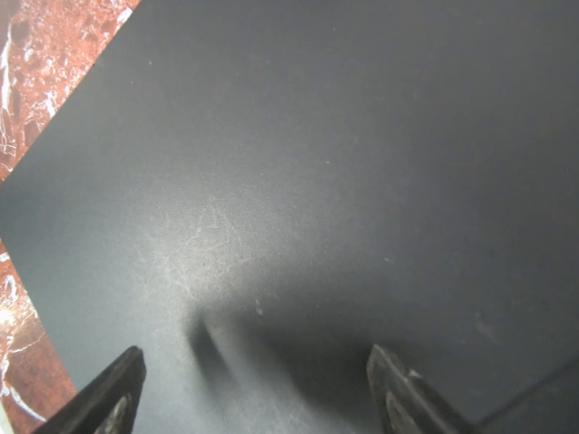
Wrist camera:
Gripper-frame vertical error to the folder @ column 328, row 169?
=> 59 millimetres up.
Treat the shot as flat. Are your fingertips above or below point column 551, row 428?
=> Above.
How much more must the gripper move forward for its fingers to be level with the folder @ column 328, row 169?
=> About 38 millimetres.
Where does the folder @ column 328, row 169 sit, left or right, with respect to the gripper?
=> Right.
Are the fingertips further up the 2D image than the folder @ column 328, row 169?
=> No.
